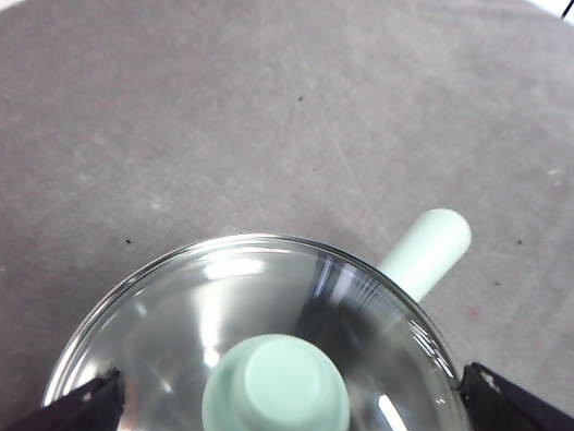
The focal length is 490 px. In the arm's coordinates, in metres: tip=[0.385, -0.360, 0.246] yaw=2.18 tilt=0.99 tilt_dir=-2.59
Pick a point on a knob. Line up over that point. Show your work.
Knob: at (277, 407)
Where the gripper would land: (290, 420)
Gap right in the image ≈ -0.004 m
Gap up in the image ≈ 0.003 m
Image right, in the arm's axes = (cos(yaw), sin(yaw)) = (cos(2.18), sin(2.18)) = (-0.572, 0.820)
Image up, in the arm's axes = (-sin(yaw), cos(yaw)) = (-0.820, -0.572)
Move = gap right * image right + gap up * image up = -0.004 * (-0.572, 0.820) + 0.003 * (-0.820, -0.572) = (0.000, -0.005) m
New position = tip + move = (0.385, -0.360) + (0.000, -0.005) = (0.385, -0.365) m
Length of the move = sqrt(0.000^2 + (-0.005)^2) = 0.005 m
Lined up to begin with (within 0.02 m)? 0.005 < 0.02, so yes
